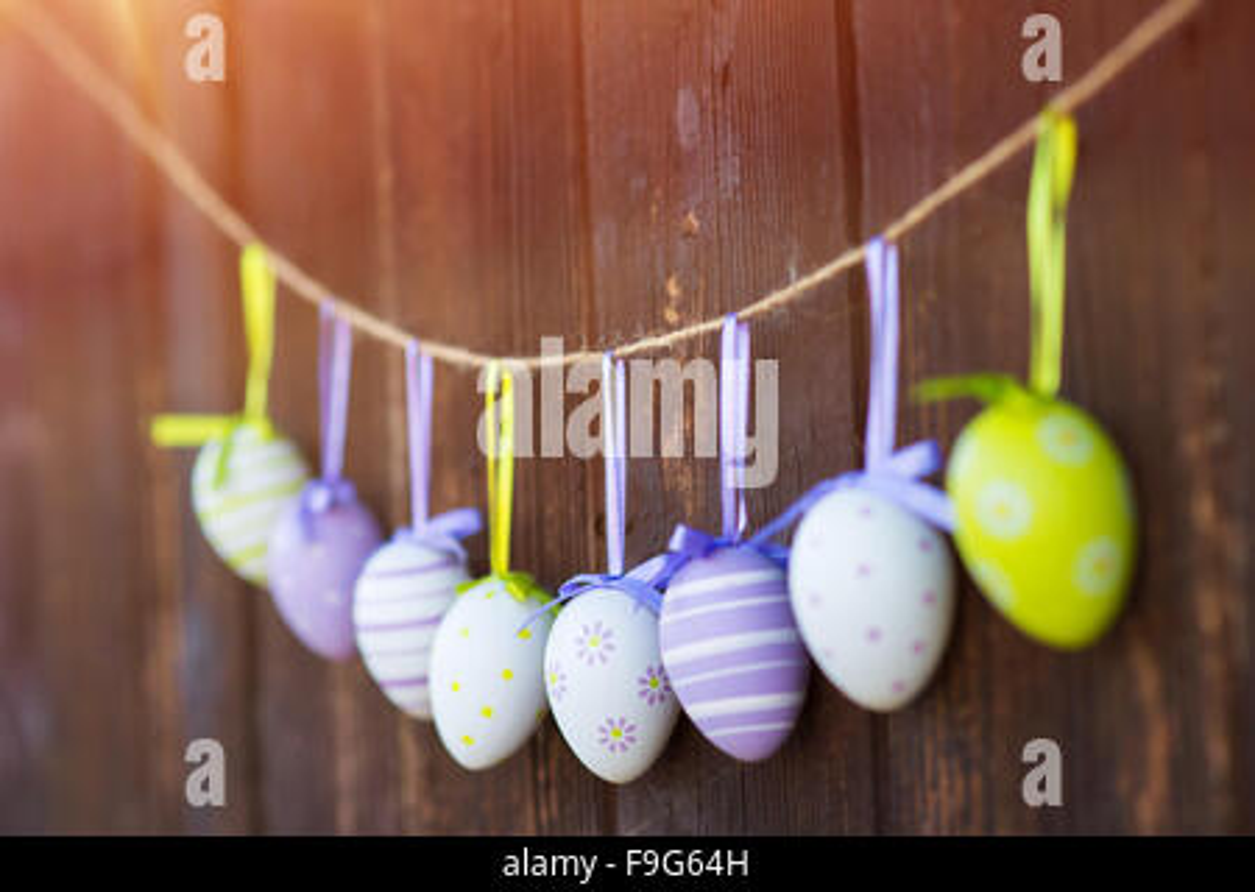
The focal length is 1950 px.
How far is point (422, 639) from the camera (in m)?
0.646
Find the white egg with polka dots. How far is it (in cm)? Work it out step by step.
Position in the image: (871, 597)
Opposite edges: (849, 489), (896, 706)
Size in pixels = sqrt((896 - 849)**2 + (706 - 489)**2) = 222 px
Actual size ~ 6.0 cm
Depth = focal length * actual size / size in pixels = 1950 * 6.0 / 222 = 52.7 cm
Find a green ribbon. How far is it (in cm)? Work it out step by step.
Position in the image: (1041, 274)
Opposite edges: (997, 402), (1072, 121)
Size in pixels = sqrt((1072 - 997)**2 + (402 - 121)**2) = 291 px
Actual size ~ 7.6 cm
Depth = focal length * actual size / size in pixels = 1950 * 7.6 / 291 = 50.9 cm
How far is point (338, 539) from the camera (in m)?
0.694
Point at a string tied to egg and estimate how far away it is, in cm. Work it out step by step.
Position in the image: (882, 419)
Opposite edges: (882, 497), (888, 243)
Size in pixels = sqrt((888 - 882)**2 + (497 - 243)**2) = 254 px
Actual size ~ 7.0 cm
Depth = focal length * actual size / size in pixels = 1950 * 7.0 / 254 = 53.7 cm
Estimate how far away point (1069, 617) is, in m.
0.488
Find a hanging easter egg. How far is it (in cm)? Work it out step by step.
Position in the image: (1044, 458)
Opposite edges: (1044, 118), (1050, 642)
Size in pixels = sqrt((1050 - 1044)**2 + (642 - 118)**2) = 524 px
Actual size ~ 13.1 cm
Depth = focal length * actual size / size in pixels = 1950 * 13.1 / 524 = 48.8 cm
